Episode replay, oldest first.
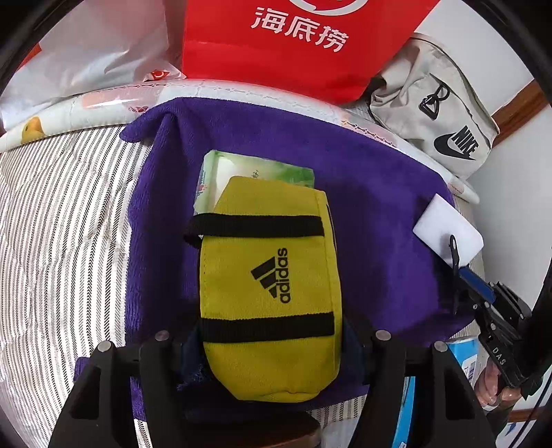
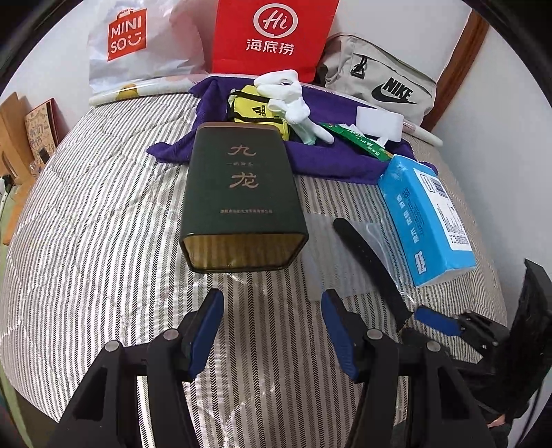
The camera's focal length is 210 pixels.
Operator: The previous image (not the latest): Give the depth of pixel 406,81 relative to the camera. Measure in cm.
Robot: 18.3 centimetres
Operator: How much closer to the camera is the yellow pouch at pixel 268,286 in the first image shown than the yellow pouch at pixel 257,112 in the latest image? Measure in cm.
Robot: 13.8 centimetres
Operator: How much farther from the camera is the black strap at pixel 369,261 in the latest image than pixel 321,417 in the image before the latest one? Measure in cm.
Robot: 7.3 centimetres
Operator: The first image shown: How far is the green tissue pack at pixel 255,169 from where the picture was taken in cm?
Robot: 13.2 centimetres
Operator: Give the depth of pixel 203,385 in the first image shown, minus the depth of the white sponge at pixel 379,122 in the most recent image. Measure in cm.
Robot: -19.6 centimetres
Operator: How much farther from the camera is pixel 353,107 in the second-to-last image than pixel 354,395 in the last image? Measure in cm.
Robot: 12.4 centimetres
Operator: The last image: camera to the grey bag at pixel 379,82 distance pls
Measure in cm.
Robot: 33.8 centimetres
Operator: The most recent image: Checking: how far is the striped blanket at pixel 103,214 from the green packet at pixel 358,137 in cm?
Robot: 34.4 centimetres
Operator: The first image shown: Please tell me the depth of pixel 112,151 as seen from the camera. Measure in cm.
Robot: 13.0 centimetres
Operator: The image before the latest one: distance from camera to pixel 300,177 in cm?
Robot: 14.1 centimetres
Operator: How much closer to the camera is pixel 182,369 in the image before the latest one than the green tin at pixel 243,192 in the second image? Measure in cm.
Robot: 6.9 centimetres
